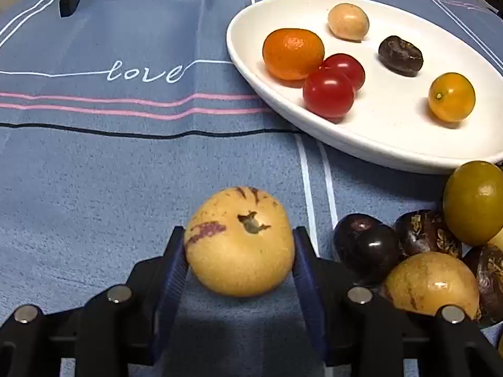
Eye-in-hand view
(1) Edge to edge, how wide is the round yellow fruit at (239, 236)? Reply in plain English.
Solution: The true width of the round yellow fruit at (239, 236) is 38 millimeters.
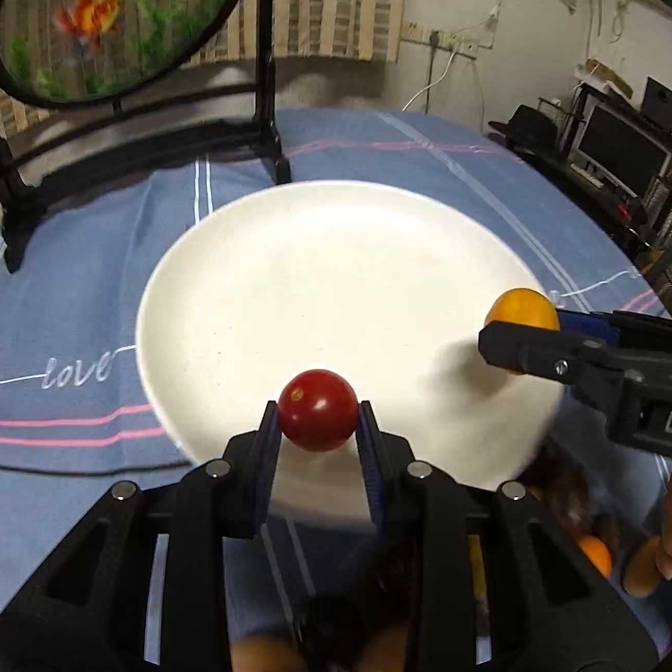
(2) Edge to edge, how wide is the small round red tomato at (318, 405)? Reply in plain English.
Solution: The true width of the small round red tomato at (318, 405) is 28 millimeters.
